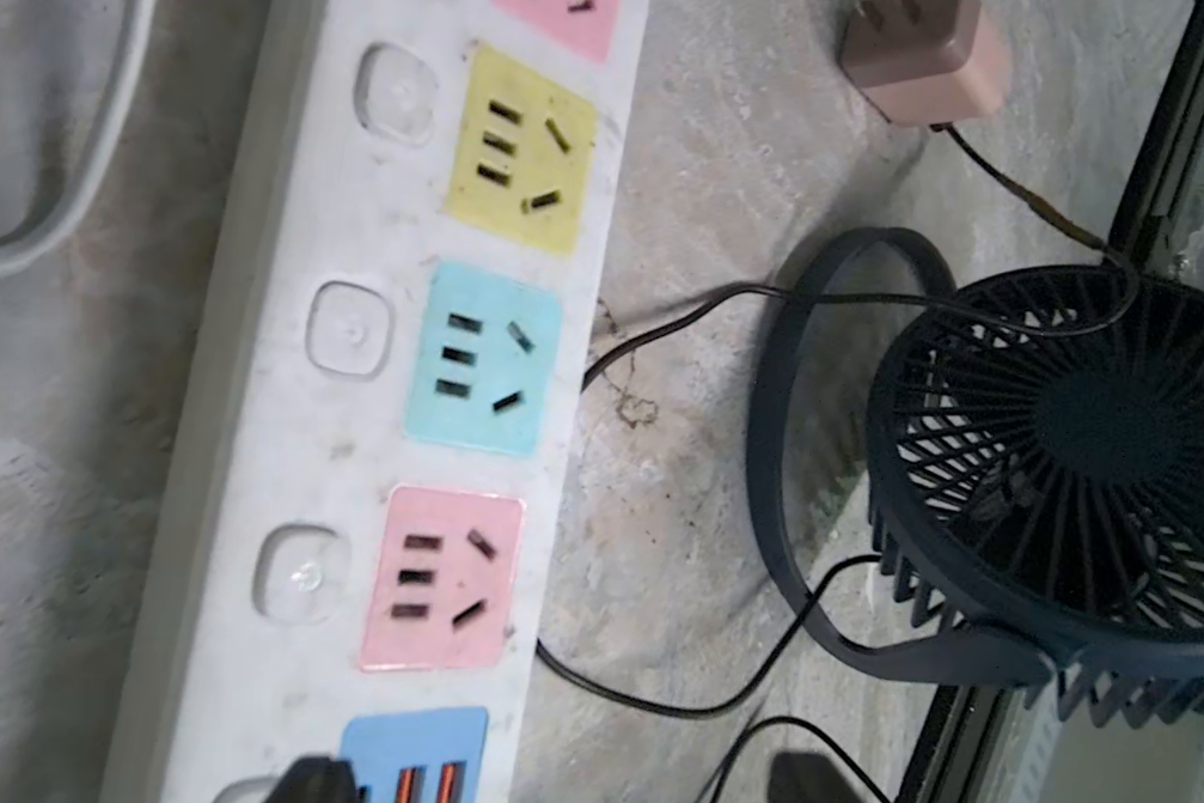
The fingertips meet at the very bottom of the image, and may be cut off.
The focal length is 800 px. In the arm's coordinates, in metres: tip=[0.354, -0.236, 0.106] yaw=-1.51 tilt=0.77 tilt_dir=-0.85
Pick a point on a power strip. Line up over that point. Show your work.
Power strip: pixel (340, 612)
Where the gripper would land: (344, 620)
Error right in the picture ≈ -0.001 m
Error up in the picture ≈ 0.002 m
Picture right, in the arm's axes = (cos(yaw), sin(yaw)) = (cos(-1.51), sin(-1.51)) = (0.061, -0.998)
Picture up, in the arm's axes = (-sin(yaw), cos(yaw)) = (0.998, 0.061)
Move = error right × picture right + error up × picture up = -0.001 × (0.061, -0.998) + 0.002 × (0.998, 0.061) = (0.002, 0.001) m
Target = tip + move = (0.354, -0.236) + (0.002, 0.001) = (0.356, -0.235) m
Length of the move = √(0.002² + 0.001²) = 0.002 m
Already lined up (within 0.02 m)? 0.002 < 0.02, so yes
